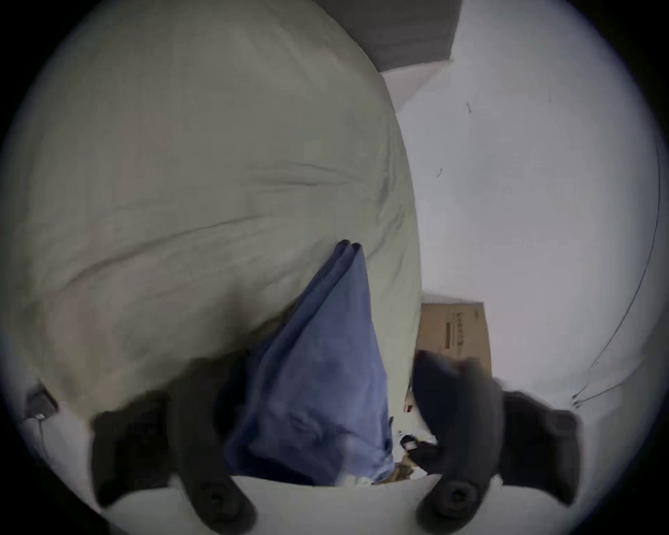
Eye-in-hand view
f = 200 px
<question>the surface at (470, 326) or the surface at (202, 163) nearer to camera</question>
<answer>surface at (202, 163)</answer>
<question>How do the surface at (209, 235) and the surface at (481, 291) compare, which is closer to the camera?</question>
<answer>surface at (209, 235)</answer>
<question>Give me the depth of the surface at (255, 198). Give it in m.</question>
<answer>0.101</answer>
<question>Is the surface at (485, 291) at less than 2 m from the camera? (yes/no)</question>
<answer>Yes.</answer>
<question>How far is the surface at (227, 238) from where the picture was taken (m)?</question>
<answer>0.086</answer>
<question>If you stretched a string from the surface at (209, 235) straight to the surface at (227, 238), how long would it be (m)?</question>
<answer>0.010</answer>
